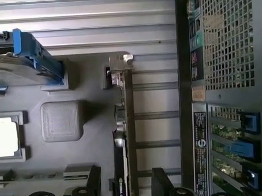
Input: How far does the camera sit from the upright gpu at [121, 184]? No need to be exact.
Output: Approx. 23 centimeters.
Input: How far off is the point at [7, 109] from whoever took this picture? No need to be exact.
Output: Approx. 29 centimeters.
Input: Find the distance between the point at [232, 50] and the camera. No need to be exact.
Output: Approx. 20 centimeters.
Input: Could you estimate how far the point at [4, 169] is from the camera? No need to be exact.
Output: Approx. 28 centimeters.
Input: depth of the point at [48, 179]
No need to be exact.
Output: Approx. 27 centimeters.
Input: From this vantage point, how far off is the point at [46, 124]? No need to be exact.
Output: Approx. 16 centimeters.
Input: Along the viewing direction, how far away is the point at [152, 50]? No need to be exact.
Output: Approx. 31 centimeters.
